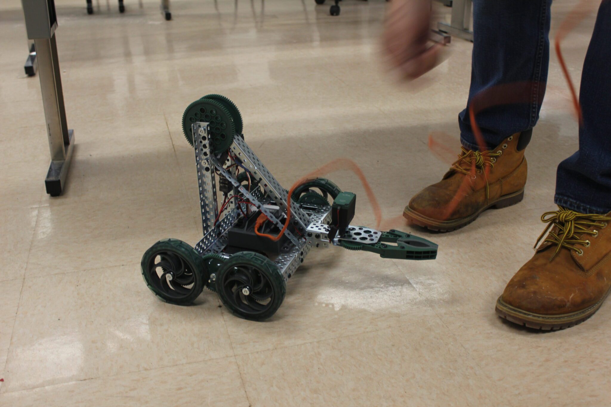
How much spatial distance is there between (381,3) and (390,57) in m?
4.40

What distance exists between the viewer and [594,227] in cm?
112

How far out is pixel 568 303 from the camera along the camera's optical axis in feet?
3.45

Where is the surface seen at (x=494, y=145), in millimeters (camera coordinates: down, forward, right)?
(-145, 1446, 475)

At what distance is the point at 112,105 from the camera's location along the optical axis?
236cm

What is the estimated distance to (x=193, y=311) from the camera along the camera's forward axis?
1.12 metres

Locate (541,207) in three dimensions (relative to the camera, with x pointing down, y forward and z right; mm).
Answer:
(11, 1517, 620)

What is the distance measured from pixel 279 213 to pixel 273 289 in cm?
20

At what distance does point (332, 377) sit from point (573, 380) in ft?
1.29

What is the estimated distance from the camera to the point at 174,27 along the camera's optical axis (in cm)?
391

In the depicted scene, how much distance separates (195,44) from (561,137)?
220 centimetres

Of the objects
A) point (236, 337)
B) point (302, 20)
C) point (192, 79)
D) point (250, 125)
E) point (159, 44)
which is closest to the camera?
point (236, 337)

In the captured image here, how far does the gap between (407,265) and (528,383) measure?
1.29ft

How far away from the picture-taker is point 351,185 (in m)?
1.66

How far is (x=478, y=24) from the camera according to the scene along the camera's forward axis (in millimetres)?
1381

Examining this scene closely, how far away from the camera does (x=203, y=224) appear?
3.97 ft

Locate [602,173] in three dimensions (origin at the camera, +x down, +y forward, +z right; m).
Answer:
(-0.06, 1.08, 0.56)

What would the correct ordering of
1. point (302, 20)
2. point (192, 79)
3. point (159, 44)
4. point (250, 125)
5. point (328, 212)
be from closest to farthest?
point (328, 212)
point (250, 125)
point (192, 79)
point (159, 44)
point (302, 20)

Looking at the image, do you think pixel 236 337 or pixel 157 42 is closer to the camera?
pixel 236 337

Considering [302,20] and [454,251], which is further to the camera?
[302,20]

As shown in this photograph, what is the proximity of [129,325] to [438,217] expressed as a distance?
0.74 meters

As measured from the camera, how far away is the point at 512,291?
107 centimetres

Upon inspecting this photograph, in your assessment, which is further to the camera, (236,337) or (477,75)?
(477,75)
